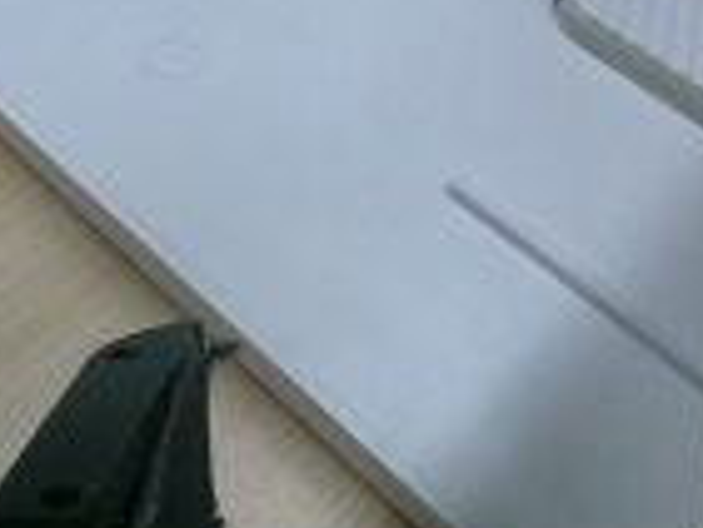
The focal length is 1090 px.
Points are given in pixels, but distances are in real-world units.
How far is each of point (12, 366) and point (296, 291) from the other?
4.2 cm

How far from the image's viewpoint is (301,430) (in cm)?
15.0

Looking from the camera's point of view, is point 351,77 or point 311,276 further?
point 351,77

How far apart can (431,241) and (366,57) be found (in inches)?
1.48

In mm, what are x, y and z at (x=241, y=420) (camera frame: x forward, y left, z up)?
(151, 15, -22)

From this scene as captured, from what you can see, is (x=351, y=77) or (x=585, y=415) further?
(x=351, y=77)

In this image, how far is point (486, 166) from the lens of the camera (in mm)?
164

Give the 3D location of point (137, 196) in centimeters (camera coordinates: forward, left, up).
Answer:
(15.9, 3.1, 1.0)

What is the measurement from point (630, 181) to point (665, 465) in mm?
47

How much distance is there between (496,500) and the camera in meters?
0.133

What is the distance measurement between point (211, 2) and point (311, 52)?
20 mm

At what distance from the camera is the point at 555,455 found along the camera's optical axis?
0.449 feet

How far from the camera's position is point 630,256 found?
0.511 feet

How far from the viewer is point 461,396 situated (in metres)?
0.141

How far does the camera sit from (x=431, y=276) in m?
0.152

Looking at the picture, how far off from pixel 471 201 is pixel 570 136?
0.021 m

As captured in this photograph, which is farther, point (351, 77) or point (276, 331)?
point (351, 77)

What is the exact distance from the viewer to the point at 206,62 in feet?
0.572

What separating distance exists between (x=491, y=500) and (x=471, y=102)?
6.7 centimetres

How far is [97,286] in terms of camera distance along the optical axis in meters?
0.163

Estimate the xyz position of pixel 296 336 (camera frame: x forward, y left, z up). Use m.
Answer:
(0.146, 0.007, -0.010)
